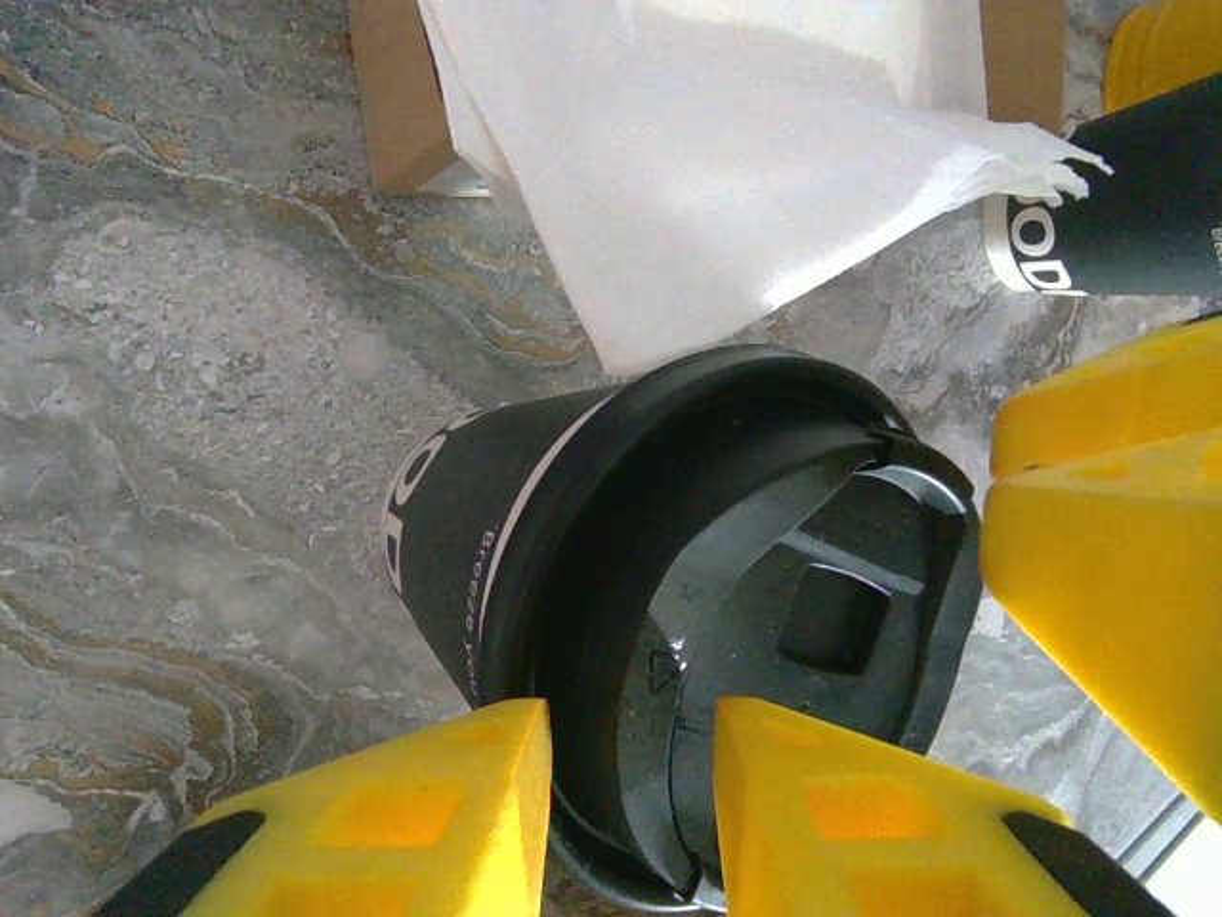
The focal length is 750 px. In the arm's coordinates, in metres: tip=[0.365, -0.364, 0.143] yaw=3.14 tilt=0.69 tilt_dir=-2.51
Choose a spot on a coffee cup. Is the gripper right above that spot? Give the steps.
Coffee cup: pixel (573, 554)
Spot straight below the gripper: (631, 741)
Gap right in the picture ≈ -0.003 m
Gap up in the picture ≈ 0.022 m
Picture right, in the arm's axes = (cos(yaw), sin(yaw)) = (cos(3.14), sin(3.14)) = (-1.000, 0.002)
Picture up, in the arm's axes = (-sin(yaw), cos(yaw)) = (-0.002, -1.000)
Move = gap right × picture right + gap up × picture up = -0.003 × (-1.000, 0.002) + 0.022 × (-0.002, -1.000) = (0.003, -0.022) m
Goal = tip + move = (0.365, -0.364) + (0.003, -0.022) = (0.368, -0.386) m
Length of the move = √(0.003² + (-0.022)²) = 0.022 m
Lined up (within 0.02 m)? 0.022 ≥ 0.02, so no
